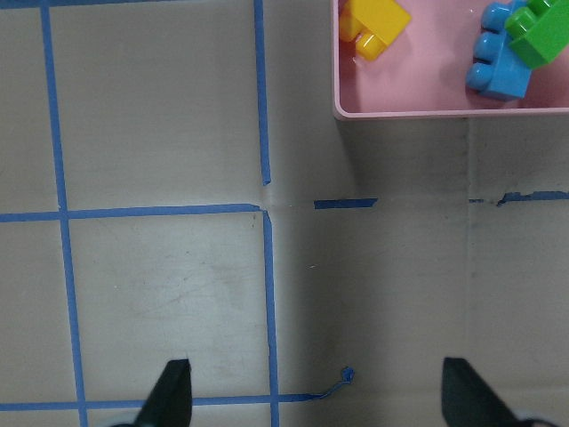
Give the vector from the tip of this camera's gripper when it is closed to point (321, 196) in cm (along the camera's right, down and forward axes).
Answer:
(2.8, -8.0, 32.3)

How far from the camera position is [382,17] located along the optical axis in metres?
0.426

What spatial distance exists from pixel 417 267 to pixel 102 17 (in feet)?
1.513

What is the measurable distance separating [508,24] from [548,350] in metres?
0.379

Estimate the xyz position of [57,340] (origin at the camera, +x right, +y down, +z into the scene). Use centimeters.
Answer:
(-28.0, 15.2, 50.2)

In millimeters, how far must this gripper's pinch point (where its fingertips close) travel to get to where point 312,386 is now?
380

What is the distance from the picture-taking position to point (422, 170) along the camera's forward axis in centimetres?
48.0

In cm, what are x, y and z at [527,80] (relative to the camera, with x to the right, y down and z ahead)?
(25.4, -14.2, 43.4)

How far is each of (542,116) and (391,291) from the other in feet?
0.875

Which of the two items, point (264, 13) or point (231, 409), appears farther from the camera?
point (231, 409)

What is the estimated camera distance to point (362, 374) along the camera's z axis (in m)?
0.506

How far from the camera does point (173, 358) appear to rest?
1.653 feet

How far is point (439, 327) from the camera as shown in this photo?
0.499 metres

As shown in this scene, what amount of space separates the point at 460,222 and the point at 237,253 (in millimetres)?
265

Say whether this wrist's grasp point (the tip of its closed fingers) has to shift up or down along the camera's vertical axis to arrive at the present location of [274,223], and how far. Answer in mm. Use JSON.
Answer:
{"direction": "up", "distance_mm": 47}

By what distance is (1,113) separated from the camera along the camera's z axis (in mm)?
472

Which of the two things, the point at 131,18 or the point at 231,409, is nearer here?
the point at 131,18

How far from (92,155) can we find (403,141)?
360 mm

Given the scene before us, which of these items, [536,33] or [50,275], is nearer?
[536,33]

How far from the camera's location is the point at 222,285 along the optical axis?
19.46 inches

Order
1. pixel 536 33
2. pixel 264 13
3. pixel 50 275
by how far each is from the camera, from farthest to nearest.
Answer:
1. pixel 50 275
2. pixel 264 13
3. pixel 536 33

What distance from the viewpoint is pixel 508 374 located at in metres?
0.505

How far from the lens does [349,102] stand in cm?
46.8

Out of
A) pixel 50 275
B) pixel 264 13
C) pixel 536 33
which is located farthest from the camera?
pixel 50 275

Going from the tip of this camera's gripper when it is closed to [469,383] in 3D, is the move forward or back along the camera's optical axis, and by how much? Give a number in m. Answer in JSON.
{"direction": "back", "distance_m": 0.036}

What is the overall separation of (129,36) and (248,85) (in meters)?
0.144

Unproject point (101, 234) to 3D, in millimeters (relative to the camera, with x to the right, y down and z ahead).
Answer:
(-219, 23, 488)
